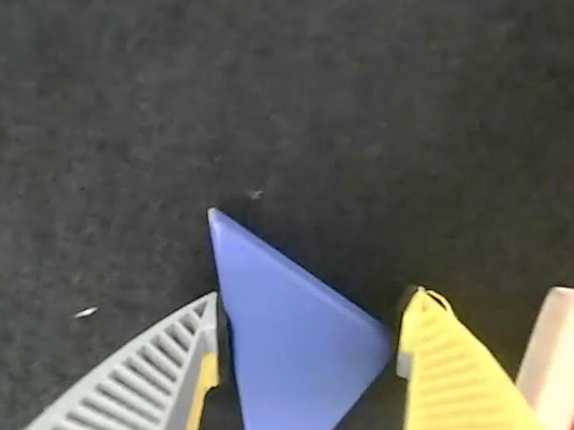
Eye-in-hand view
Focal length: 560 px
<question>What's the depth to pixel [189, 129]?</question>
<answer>10.6 cm</answer>
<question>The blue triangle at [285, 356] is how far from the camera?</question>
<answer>11.0 cm</answer>
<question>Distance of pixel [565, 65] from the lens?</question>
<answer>10.9 cm</answer>
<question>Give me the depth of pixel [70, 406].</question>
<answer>8.8 cm</answer>
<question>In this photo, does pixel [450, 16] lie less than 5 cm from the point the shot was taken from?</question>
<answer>no</answer>
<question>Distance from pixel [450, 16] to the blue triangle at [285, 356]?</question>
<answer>7.1 cm</answer>
